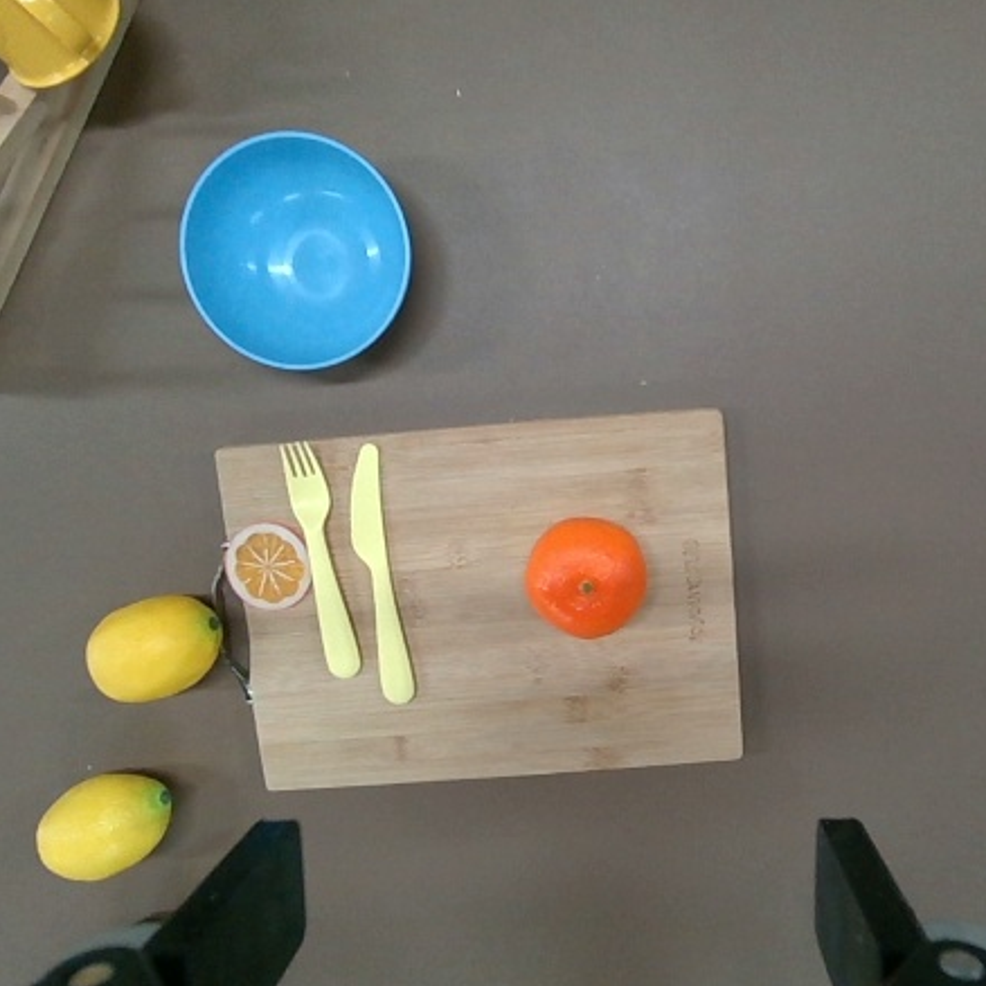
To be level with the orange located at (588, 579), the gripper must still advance 0.355 m.
